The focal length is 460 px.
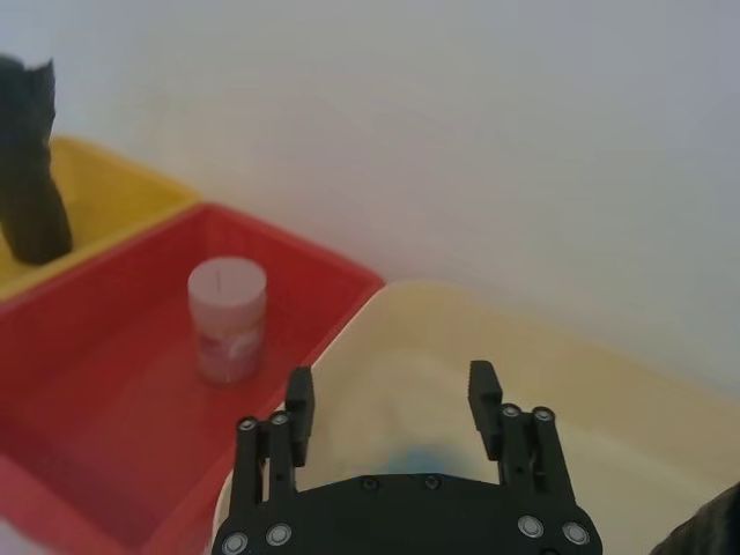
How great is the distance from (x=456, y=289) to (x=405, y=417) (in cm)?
10.3

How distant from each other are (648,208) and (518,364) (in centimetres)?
14.5

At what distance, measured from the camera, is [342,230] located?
43.6cm

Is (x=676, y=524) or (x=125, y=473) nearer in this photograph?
(x=125, y=473)

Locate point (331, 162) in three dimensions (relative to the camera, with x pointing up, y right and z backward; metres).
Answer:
(0.101, -0.035, -0.404)

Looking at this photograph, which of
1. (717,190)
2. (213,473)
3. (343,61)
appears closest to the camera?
(213,473)

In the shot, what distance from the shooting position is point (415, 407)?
0.35 meters

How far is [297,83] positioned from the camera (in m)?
0.38

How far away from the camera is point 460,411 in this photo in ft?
1.16

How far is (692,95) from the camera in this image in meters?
0.27

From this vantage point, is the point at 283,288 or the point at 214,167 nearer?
the point at 283,288

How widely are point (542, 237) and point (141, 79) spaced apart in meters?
0.41

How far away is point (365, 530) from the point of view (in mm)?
100

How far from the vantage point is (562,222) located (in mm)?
345

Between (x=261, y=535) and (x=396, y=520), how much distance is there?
0.098 ft

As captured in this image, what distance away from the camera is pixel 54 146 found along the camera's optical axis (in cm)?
43.2

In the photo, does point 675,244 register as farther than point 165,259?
No

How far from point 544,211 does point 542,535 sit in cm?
28.7

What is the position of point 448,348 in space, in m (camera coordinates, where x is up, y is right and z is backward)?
(-0.058, 0.063, -0.371)

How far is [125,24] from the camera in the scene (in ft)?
1.40

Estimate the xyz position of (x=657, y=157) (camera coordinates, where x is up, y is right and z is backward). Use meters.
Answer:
(0.078, 0.188, -0.297)

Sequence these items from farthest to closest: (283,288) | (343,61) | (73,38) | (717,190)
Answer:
(73,38), (283,288), (343,61), (717,190)

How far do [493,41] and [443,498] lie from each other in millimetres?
294
